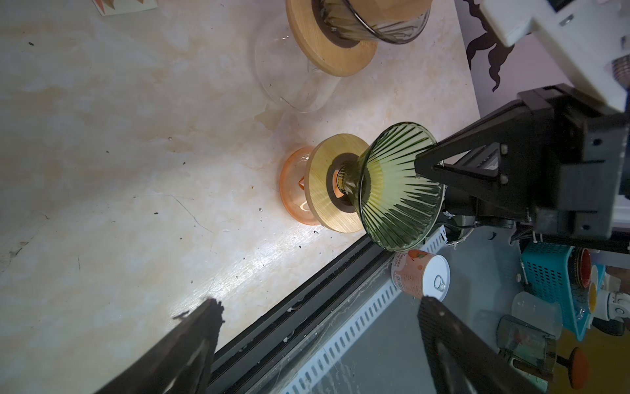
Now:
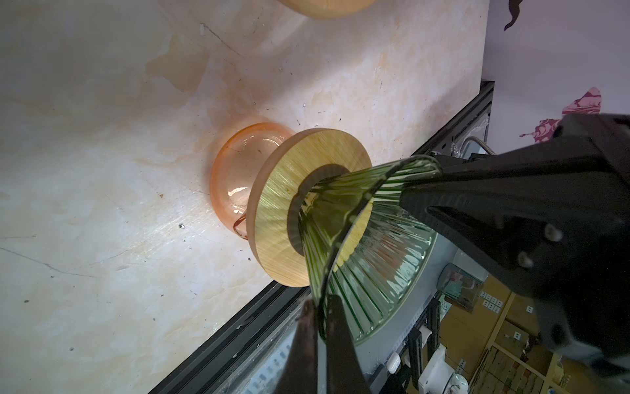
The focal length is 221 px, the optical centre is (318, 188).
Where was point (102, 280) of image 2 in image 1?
[215, 235]
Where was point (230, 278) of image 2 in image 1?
[286, 259]
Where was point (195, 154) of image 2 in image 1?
[272, 164]
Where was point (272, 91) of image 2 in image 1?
[316, 131]
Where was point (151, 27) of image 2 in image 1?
[259, 99]
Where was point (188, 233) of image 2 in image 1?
[263, 215]
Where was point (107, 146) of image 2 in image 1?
[232, 155]
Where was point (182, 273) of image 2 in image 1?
[257, 245]
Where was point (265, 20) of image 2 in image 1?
[312, 94]
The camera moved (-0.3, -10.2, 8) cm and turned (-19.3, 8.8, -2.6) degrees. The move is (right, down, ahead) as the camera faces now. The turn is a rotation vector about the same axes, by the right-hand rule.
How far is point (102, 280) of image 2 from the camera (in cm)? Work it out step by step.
Match in image 1: (215, 235)
Lens distortion: small
With the camera's turn undone = (215, 235) rotated by (19.3, -8.8, 2.6) degrees = (171, 154)
Parallax in y = 154 - 280 = -126 px
Pixels from centre = 154 - 188 = -34 px
Depth = (focal length * move down - pixels from centre * move ahead) / parallax = (221 * (-10.2) - (-34) * 8) / (-126) = (-2254.2 - (-272)) / (-126) = -1982.2 / (-126) = 15.7 cm
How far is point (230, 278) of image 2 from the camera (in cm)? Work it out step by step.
Match in image 1: (286, 259)
Lens distortion: small
With the camera's turn undone = (286, 259) rotated by (19.3, -8.8, 2.6) degrees = (251, 181)
Parallax in y = 181 - 278 = -97 px
Pixels from centre = 181 - 188 = -7 px
Depth = (focal length * move down - pixels from centre * move ahead) / parallax = (221 * (-10.2) - (-7) * 8) / (-97) = (-2254.2 - (-56)) / (-97) = -2198.2 / (-97) = 22.7 cm
